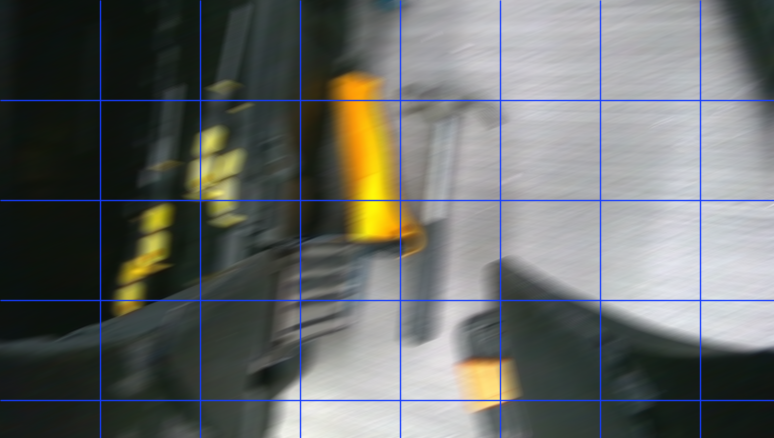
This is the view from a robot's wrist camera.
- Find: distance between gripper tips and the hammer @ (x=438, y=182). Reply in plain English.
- Right now, the hammer @ (x=438, y=182) is 0.117 meters from the gripper tips.
